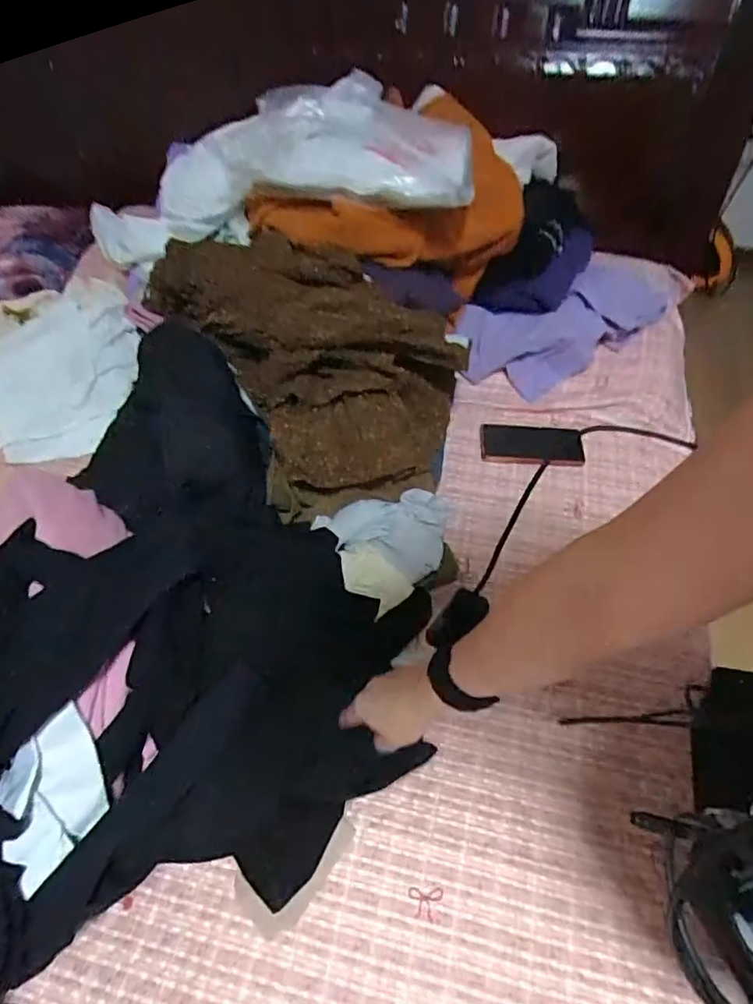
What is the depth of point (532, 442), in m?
0.879
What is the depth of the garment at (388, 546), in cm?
72.7
